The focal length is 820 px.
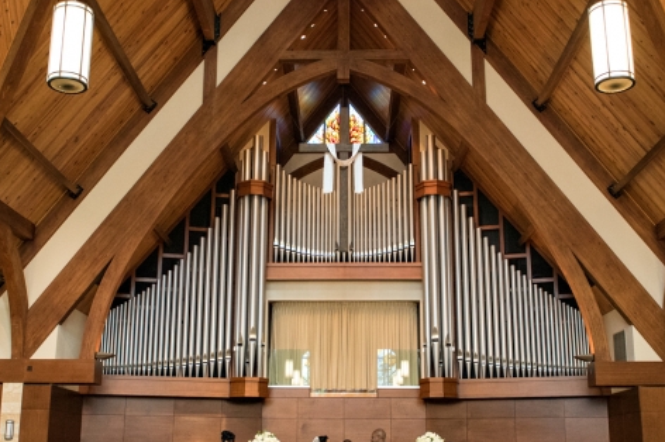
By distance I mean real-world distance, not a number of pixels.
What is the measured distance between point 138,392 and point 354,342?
3.65 m

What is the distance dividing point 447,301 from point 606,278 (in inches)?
100

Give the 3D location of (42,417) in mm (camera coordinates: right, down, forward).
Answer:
(-4153, 2821, 11647)

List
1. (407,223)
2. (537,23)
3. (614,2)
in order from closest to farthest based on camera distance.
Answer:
(614,2)
(537,23)
(407,223)

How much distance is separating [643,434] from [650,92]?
4768 millimetres

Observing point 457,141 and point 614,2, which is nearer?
point 614,2

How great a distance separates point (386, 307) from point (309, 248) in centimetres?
167

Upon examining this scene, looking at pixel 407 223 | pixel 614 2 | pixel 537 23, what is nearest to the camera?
pixel 614 2

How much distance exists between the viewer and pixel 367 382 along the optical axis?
13.6 m

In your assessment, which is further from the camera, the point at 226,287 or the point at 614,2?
the point at 226,287

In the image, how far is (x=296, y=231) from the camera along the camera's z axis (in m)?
14.2

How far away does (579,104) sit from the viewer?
1163cm

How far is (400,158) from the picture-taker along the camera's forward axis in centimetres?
1617

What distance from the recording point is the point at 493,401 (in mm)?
13158

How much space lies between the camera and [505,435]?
1296 cm

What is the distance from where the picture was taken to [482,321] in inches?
514

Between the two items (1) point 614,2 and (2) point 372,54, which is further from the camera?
(2) point 372,54

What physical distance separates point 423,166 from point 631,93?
4436 mm

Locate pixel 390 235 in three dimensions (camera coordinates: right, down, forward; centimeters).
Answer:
(101, 26, 1417)

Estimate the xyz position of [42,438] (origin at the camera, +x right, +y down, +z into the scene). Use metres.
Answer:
(-4.12, 3.10, 11.55)

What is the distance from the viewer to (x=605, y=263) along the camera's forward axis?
1179cm

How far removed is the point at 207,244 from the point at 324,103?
4175 millimetres

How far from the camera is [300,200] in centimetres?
1442
